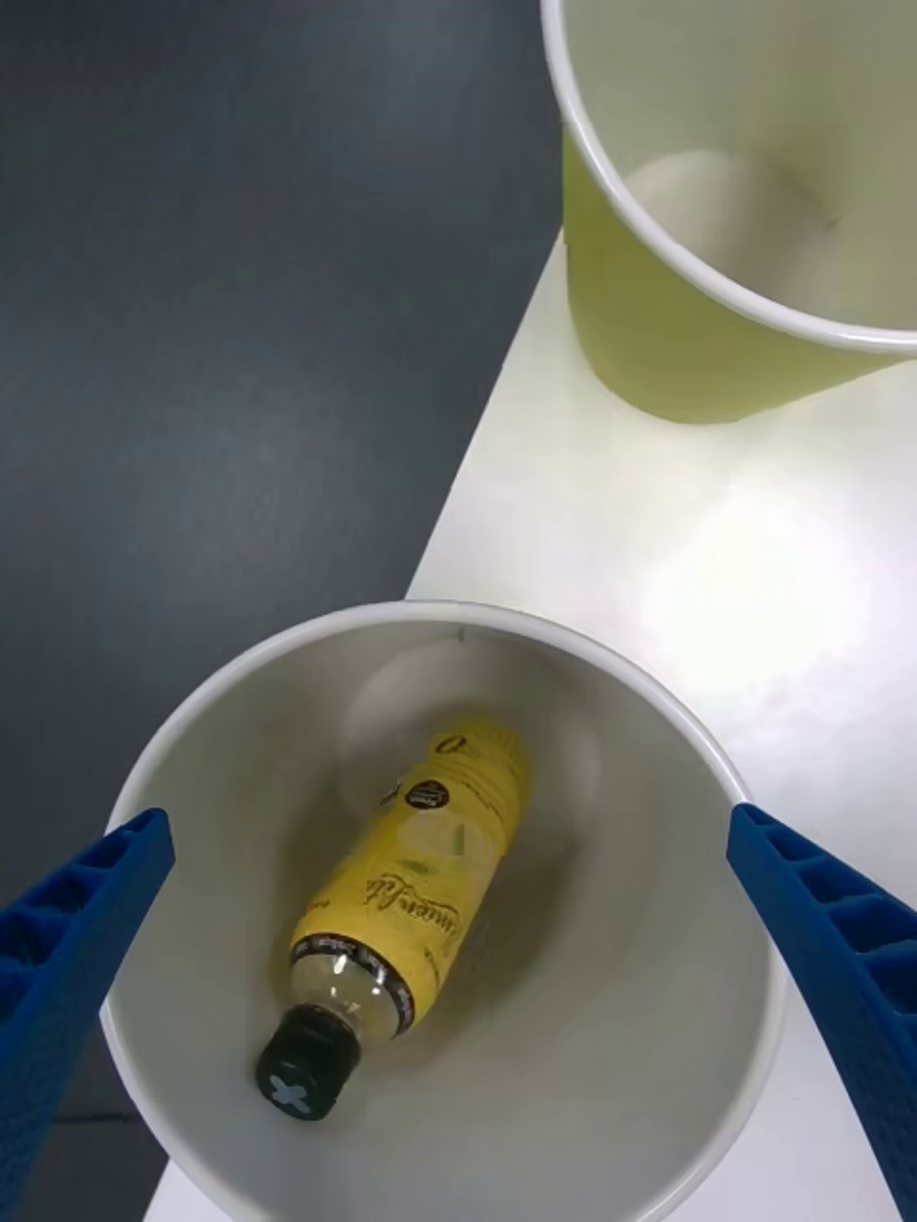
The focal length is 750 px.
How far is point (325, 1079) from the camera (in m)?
0.231
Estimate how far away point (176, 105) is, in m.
1.186
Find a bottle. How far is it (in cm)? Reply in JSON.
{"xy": [390, 927], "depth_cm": 25.9}
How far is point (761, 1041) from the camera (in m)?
0.214
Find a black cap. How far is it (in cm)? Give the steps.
Location: (310, 1058)
Opposite edges: (271, 1041), (343, 1084)
Span in pixels = √((343 - 271)² + (1084 - 1041)²) = 84 px
Real span ≈ 2.7 cm
Depth = focal length · real span / span in pixels = 750 · 2.7 / 84 = 24.1 cm
